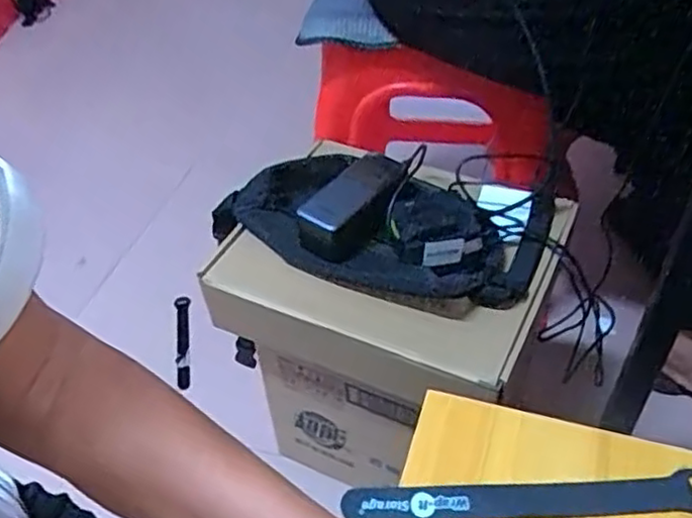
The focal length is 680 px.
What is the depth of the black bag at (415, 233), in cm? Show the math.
Edges: (230, 193), (538, 267)
Real size: about 32.6 cm
Size in the image = sqrt((538 - 230)^2 + (267 - 193)^2) = 317 px
Depth = focal length * real size / size in the image = 680 * 32.6 / 317 = 69.9 cm
